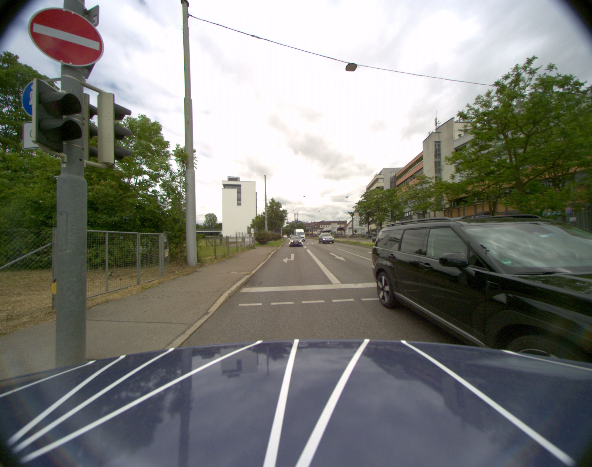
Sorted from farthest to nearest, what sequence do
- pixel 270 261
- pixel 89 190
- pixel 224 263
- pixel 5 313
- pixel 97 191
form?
pixel 270 261, pixel 224 263, pixel 89 190, pixel 97 191, pixel 5 313

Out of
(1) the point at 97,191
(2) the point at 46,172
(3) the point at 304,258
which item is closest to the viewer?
(2) the point at 46,172

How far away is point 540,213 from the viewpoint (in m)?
7.30

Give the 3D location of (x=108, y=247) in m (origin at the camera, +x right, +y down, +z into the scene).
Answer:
(-6.77, 0.41, 7.48)

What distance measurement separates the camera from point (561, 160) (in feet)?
23.7

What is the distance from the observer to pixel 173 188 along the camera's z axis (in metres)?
8.98

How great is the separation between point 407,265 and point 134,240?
6904 millimetres

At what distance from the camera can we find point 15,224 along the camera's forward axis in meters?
6.66

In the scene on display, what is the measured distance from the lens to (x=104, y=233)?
24.8 ft

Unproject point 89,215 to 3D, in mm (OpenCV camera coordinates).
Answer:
(-7495, -725, 7500)

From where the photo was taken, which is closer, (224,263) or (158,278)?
(158,278)

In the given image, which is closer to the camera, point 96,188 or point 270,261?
point 96,188

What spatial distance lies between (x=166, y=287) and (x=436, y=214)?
55.0 m

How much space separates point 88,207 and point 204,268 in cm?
475

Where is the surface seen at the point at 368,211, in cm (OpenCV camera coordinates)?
(2061, -706, 5992)

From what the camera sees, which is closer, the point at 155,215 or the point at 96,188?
the point at 96,188

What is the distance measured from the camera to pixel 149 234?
27.8 feet

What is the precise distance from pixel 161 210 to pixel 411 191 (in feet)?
158

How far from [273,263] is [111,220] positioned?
7.42 metres

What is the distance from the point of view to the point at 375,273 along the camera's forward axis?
4604mm

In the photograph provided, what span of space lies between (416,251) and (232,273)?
7.07 metres

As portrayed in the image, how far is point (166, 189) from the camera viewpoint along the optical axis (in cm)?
873

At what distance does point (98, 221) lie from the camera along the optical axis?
725 cm
